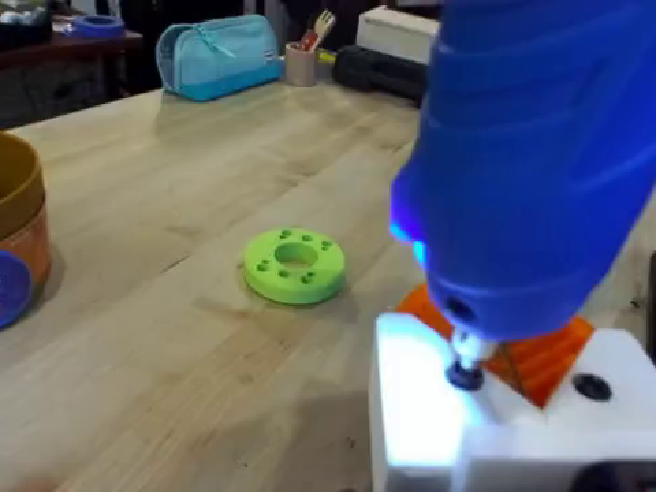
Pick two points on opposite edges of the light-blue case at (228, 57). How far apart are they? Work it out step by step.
Real size ≈ 19.9 cm
Endpoints: (157, 67), (276, 51)
Apparent size = √((276 - 157)² + (67 - 51)²) = 120 px
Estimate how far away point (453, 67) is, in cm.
10.5
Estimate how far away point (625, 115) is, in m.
0.097
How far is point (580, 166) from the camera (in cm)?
10.2
